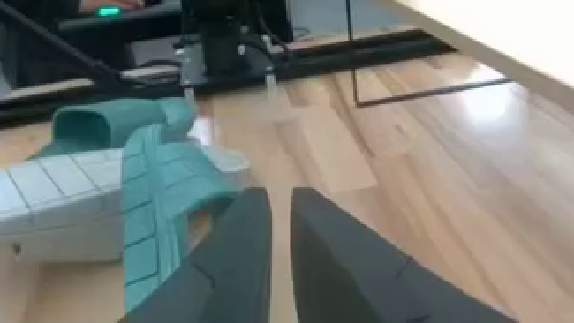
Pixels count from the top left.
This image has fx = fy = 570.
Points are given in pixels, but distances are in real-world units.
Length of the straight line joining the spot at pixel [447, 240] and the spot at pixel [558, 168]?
Approx. 13.4 centimetres
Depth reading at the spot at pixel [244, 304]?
Approx. 6.4 centimetres
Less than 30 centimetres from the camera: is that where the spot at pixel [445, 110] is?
No
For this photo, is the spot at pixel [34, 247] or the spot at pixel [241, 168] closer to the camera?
The spot at pixel [34, 247]
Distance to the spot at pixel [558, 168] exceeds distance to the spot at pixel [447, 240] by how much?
Approx. 6.7 centimetres
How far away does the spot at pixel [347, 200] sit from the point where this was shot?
Approx. 46.9 centimetres
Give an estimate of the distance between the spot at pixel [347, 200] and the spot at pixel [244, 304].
Approx. 40.9 centimetres
